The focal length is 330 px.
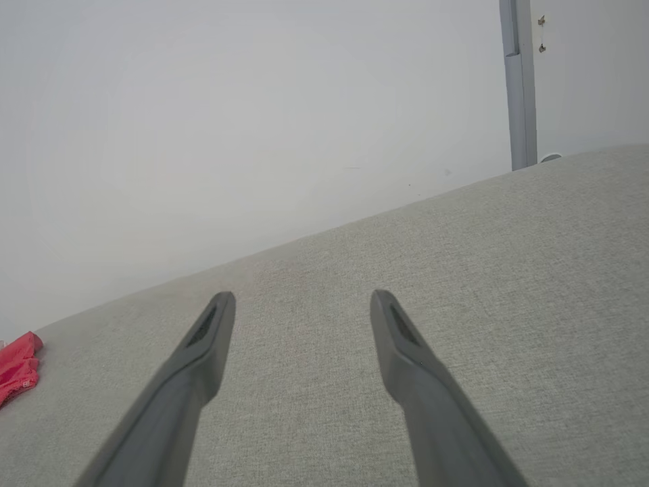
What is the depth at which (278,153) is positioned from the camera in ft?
1.802

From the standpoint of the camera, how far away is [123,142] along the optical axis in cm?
53.1

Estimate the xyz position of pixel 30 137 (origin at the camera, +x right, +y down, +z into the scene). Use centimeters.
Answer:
(-50.4, -18.2, 52.0)

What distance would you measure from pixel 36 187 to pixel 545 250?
0.778m

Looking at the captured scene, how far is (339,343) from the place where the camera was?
0.893 feet

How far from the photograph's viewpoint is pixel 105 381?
1.103 ft

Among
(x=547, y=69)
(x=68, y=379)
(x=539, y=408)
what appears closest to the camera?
(x=539, y=408)

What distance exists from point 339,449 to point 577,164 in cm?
39.3

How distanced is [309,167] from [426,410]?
1.701ft

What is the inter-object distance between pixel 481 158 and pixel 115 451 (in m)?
0.610

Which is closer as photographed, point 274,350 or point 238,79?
point 274,350

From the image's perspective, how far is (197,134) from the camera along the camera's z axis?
20.81 inches

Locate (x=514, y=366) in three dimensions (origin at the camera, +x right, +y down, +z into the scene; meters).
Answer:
(0.118, 0.077, 0.218)

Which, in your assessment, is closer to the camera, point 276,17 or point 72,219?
point 276,17

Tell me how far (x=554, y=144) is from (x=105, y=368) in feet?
2.462

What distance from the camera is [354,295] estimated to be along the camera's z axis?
0.311m

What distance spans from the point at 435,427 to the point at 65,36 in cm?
65.0

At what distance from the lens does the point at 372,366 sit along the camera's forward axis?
24.7 centimetres

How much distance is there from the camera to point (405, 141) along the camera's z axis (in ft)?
1.786

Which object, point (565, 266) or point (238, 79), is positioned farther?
point (238, 79)

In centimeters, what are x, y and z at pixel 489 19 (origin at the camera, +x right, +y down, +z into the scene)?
(22.4, -30.4, 46.3)

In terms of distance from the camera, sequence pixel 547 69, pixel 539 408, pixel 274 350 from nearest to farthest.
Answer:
pixel 539 408 < pixel 274 350 < pixel 547 69

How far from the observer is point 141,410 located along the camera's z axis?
63 millimetres
